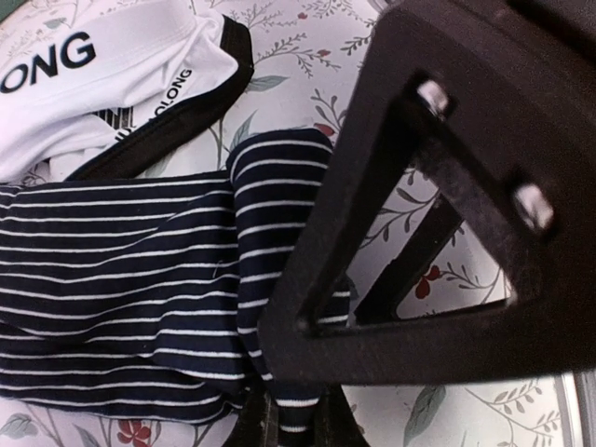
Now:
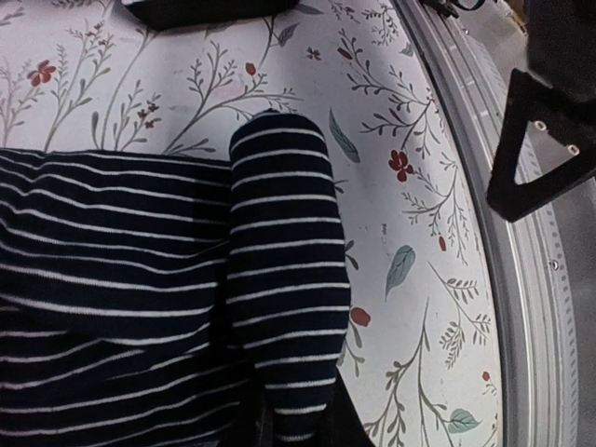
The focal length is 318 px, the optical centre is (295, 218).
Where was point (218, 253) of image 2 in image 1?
moved
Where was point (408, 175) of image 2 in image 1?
[432, 284]
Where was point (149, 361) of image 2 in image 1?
moved
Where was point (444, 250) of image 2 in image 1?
hidden
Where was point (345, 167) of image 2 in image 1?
hidden
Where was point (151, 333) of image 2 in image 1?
moved
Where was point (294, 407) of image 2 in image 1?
on the gripper
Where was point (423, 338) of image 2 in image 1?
out of view
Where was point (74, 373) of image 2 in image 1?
on the gripper
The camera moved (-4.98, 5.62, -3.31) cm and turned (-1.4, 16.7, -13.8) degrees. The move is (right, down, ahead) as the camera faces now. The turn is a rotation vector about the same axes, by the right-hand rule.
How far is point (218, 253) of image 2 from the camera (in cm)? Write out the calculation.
In image 1: it moved, so can't triangulate
Depth by eye: about 9.8 cm
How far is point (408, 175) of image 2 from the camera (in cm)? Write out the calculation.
In image 1: (432, 284)
Lens distortion: too large to triangulate
Depth by eye: about 16.6 cm
